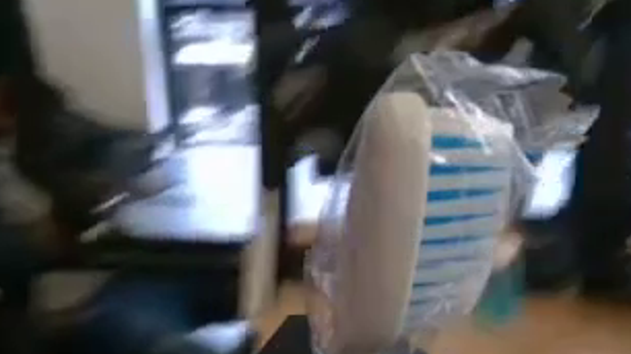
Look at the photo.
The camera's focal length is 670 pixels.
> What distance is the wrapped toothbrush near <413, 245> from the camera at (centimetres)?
The depth is 7.5 centimetres.
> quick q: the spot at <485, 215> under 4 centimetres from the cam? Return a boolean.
False
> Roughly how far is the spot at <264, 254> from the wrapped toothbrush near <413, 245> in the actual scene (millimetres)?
They're about 626 millimetres apart.
